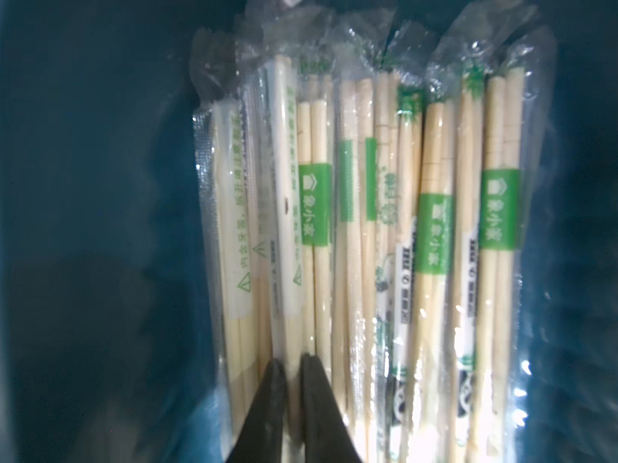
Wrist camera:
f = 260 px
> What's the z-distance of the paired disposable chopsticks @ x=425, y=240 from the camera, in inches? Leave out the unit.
4
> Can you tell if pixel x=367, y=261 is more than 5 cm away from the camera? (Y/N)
Y
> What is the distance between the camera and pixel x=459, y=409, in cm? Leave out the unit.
10
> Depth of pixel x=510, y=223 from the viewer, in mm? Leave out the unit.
92
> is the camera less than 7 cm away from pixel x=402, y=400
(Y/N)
N
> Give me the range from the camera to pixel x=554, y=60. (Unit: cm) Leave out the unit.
9
